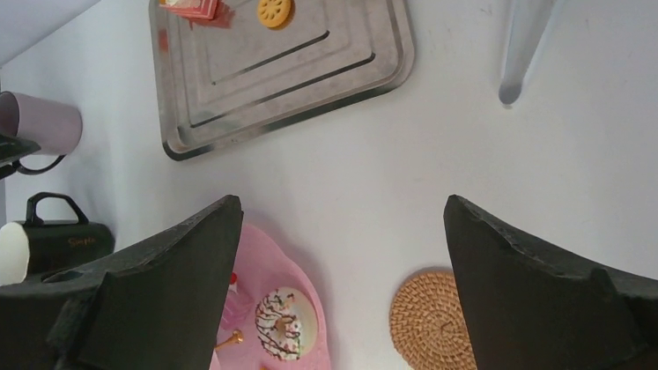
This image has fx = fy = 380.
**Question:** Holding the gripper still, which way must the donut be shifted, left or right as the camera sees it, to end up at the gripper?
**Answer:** right

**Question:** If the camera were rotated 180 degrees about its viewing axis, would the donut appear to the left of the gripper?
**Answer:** no

